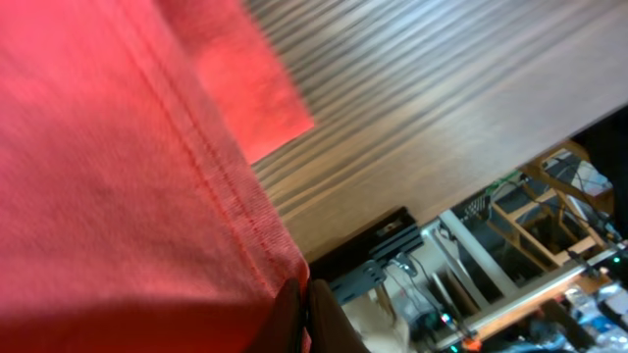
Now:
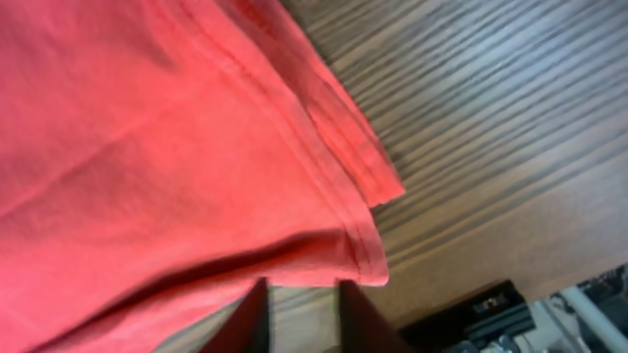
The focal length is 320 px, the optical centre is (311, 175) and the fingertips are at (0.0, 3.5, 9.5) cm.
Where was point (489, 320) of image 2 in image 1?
[388, 240]
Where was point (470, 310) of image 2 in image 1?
[374, 235]
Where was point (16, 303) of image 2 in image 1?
out of view
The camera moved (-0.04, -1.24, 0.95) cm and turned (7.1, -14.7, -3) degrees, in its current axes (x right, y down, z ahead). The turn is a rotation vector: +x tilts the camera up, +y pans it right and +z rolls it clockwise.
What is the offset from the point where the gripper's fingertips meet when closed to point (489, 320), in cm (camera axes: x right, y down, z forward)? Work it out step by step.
Match in image 1: (388, 240)
Lens distortion: small
Corrected for the turn = (388, 240) rotated by (-7.1, 14.7, 3) degrees = (482, 299)
Shift in y = 299 − 320 = -21 px
Pixels from centre = 299 − 175 = 124 px
Depth = (focal length × move down − pixels from centre × move ahead) ÷ shift = (320 × (-1.24) − 124 × 0.95) ÷ (-21) = (-396.8 − 117.8) ÷ (-21) = -514.6 ÷ (-21) = 24.5 cm
Right of the camera ≈ 13.8 cm
Down from the camera ≈ 11.2 cm
From the fingertips = (right, down, depth) − fingertips = (13.8, 11.2, 24.5) − (0.0, 3.5, 9.5) = (13.8, 7.7, 15.0) cm
Between the fingers? no
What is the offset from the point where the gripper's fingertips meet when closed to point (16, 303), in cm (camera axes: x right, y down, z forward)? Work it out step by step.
Match in image 1: out of view, so can't triangulate
Depth by eye ≈ 17.3 cm
Right of the camera ≈ -16.1 cm
Down from the camera ≈ 7.0 cm
From the fingertips = (right, down, depth) − fingertips = (-16.1, 7.0, 17.3) − (0.0, 3.5, 9.5) = (-16.1, 3.5, 7.8) cm
Between the fingers? no
